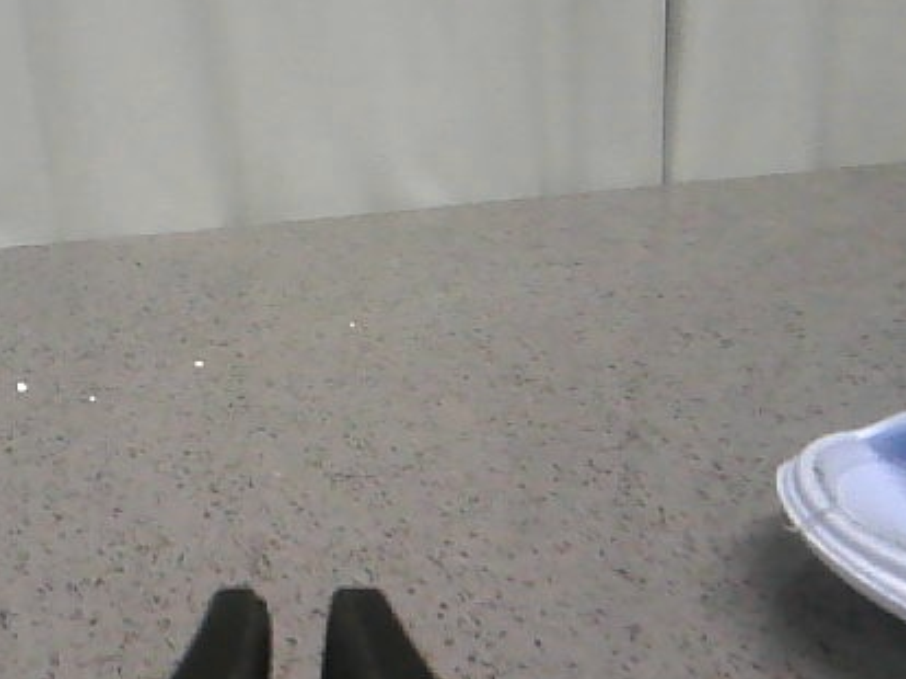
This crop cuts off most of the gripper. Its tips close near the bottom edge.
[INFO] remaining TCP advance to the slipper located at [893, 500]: 12.7 cm
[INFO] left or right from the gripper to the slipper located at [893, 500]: right
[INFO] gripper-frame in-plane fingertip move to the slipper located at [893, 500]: 14.1 cm right, 4.8 cm down
